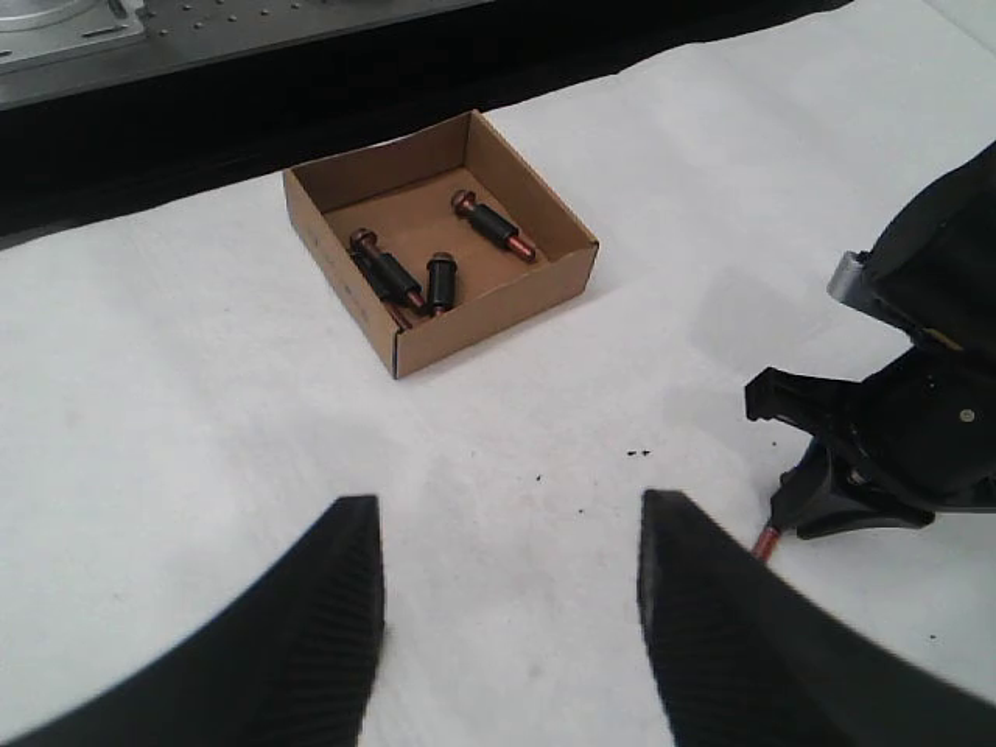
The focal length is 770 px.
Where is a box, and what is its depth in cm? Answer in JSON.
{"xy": [495, 308], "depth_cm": 46.8}
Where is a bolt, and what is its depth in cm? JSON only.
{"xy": [766, 539], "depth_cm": 43.1}
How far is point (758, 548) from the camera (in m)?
0.427
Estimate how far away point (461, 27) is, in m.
0.626
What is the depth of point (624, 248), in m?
0.553
